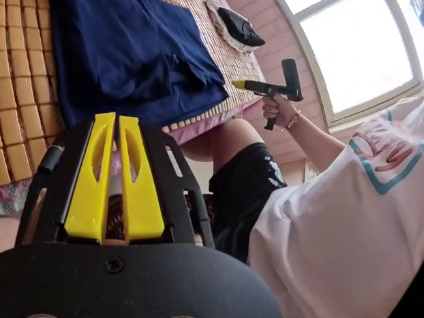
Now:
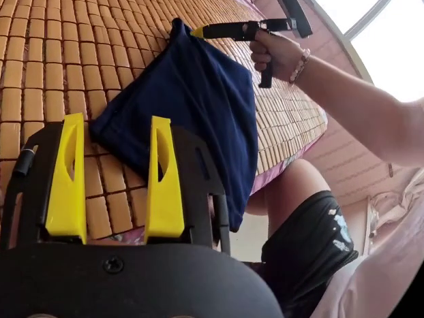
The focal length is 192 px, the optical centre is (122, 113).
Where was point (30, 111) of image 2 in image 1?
[35, 69]
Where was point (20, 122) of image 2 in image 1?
[28, 78]
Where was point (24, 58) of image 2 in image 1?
[22, 25]
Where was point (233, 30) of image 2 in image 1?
moved
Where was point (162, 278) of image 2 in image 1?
on the gripper
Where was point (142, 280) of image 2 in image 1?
on the gripper
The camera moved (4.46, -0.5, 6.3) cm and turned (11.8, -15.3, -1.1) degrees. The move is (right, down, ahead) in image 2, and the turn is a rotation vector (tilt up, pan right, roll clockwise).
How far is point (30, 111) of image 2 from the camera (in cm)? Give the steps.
Match in image 1: (35, 69)
Lens distortion: too large to triangulate
Estimated depth ≈ 16.6 cm
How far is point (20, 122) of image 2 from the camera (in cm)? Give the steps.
Match in image 1: (28, 78)
Lens distortion: too large to triangulate
Estimated depth ≈ 15.8 cm
